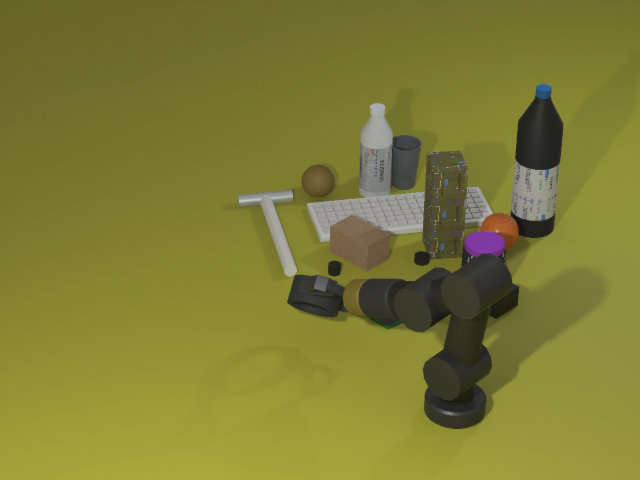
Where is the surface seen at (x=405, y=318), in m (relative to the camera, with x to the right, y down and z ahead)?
(0.144, 0.132, 3.351)

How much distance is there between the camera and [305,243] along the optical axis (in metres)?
3.900

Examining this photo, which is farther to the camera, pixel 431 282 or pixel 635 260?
pixel 635 260

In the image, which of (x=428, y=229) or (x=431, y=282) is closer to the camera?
(x=431, y=282)

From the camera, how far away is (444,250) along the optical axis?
12.637 ft

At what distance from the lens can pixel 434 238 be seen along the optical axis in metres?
3.834

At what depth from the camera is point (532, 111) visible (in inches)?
150.10

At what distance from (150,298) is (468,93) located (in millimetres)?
1053

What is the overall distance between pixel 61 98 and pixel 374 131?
79.7 centimetres

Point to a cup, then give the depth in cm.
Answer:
[405, 161], 403.3 cm

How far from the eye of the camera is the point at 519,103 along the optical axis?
440.1cm

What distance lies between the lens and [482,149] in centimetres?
422.6

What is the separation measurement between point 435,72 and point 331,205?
65.4cm

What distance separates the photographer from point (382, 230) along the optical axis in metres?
3.834

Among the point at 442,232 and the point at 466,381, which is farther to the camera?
the point at 442,232

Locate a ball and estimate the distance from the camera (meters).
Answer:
(317,181), 4.004 meters

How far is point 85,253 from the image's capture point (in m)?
3.856

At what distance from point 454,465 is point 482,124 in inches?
46.43

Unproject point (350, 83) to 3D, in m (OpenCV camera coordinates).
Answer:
(0.068, -0.350, 4.467)
